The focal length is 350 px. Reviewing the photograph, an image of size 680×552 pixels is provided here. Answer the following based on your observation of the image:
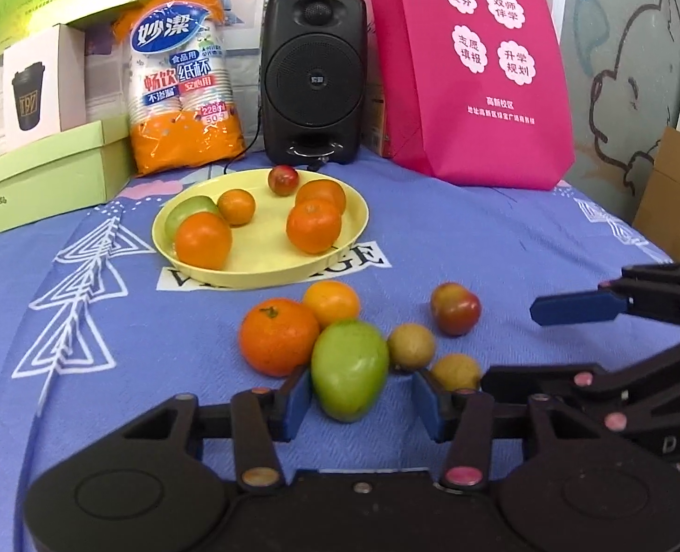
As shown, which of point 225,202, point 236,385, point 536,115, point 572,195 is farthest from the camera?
point 572,195

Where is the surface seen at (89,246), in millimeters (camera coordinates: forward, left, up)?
(249, 223, 28)

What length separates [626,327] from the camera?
199mm

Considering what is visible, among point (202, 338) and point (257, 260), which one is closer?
point (202, 338)

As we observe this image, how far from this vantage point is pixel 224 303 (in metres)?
0.21

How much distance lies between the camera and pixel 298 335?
16.1 cm

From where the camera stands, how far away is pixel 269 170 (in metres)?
0.35

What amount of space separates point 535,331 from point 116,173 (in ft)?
1.47

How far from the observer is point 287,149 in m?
0.40

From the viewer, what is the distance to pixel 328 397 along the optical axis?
0.449ft

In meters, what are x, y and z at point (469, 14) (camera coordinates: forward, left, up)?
(0.351, -0.170, 0.364)

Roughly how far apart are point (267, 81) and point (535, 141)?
0.37 m

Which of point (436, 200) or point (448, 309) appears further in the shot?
point (436, 200)

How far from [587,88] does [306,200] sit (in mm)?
806

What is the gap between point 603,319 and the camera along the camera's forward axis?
0.456 ft

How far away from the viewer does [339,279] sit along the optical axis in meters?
0.24

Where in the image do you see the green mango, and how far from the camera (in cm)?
(349, 369), 13.7 cm

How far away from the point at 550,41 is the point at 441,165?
32.9 centimetres
